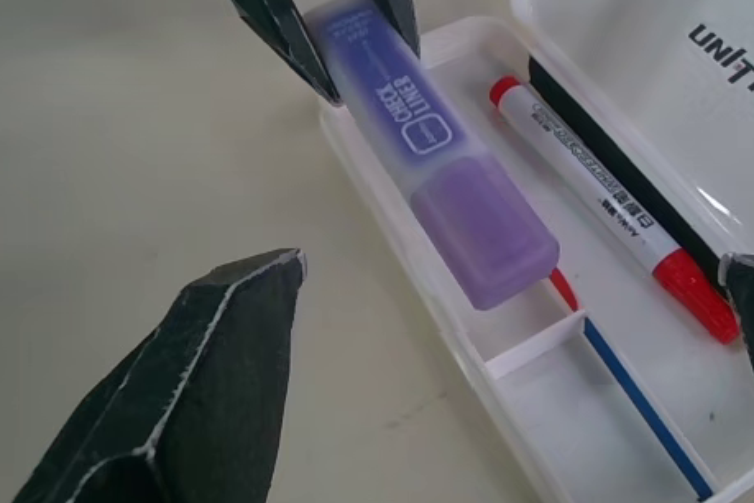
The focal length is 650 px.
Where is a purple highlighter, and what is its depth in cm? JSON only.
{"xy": [485, 232], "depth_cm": 16.1}
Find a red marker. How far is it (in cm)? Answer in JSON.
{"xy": [529, 117], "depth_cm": 24.9}
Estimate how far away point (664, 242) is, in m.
0.217
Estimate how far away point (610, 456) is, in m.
0.186
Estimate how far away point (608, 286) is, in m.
0.215
